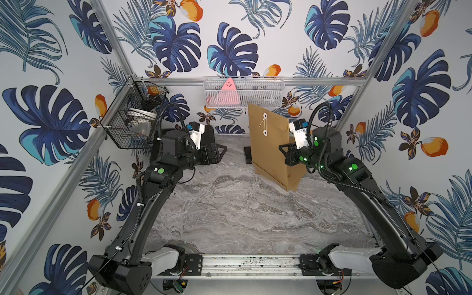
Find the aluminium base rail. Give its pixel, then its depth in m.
(216, 267), 0.773 m
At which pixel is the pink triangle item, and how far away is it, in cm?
(228, 95), 92.7 cm
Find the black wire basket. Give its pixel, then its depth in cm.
(127, 122), 85.8 cm
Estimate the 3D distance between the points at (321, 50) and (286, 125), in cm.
50.9
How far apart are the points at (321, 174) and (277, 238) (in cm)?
47.6
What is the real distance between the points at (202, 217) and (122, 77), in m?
0.783
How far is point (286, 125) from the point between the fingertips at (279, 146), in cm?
10.6
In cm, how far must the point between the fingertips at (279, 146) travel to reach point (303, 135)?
12.0
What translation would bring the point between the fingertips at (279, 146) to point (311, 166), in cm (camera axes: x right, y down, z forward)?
6.4, 6.5, -13.7
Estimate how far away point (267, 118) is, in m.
0.691
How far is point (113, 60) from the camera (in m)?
0.831
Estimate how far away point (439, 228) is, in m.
0.599
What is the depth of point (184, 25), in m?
0.772
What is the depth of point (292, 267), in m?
0.773
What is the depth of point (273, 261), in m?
0.774
